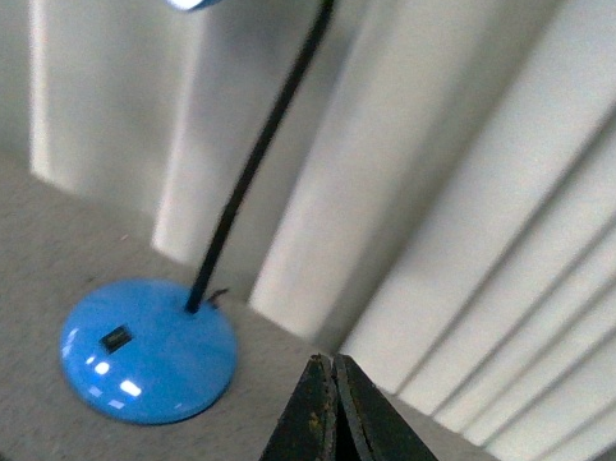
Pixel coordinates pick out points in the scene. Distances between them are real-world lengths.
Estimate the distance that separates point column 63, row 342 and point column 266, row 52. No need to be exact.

10 in

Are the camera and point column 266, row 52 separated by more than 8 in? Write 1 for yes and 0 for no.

1

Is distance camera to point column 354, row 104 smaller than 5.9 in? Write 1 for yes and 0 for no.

0

